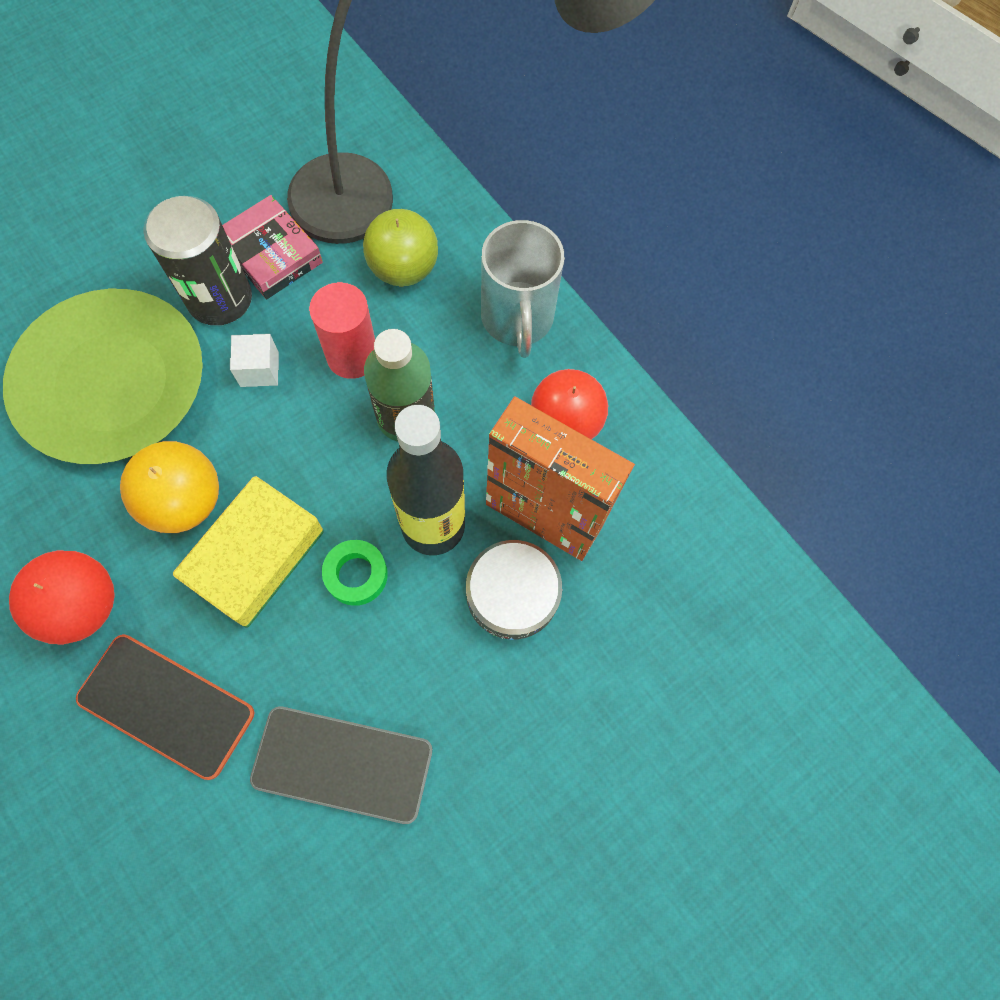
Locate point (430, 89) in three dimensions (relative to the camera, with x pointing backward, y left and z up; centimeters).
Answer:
(-169.9, 14.3, 84.6)

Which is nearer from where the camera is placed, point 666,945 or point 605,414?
point 666,945

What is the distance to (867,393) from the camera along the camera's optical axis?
4.947 feet

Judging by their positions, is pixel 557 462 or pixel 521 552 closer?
pixel 557 462

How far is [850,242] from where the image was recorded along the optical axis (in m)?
1.611

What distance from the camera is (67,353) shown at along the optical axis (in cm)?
81.2

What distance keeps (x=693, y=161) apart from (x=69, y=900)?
5.235 feet

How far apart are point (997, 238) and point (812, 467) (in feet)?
2.127

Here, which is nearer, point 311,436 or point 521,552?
point 521,552

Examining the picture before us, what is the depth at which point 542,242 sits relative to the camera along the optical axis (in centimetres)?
78.1

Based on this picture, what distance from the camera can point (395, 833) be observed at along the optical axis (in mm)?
687

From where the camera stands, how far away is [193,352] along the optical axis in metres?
0.801

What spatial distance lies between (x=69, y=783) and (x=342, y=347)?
0.441 metres

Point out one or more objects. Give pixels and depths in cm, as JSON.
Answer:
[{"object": "cylinder", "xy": [343, 328], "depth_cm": 73.5}, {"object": "mug", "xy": [520, 267], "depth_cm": 83.0}]

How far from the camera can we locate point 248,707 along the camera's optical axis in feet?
2.322

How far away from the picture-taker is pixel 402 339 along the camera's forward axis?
26.69 inches

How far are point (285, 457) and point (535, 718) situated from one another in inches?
13.31

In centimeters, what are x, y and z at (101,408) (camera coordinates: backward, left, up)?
(-79.6, 38.4, 8.8)
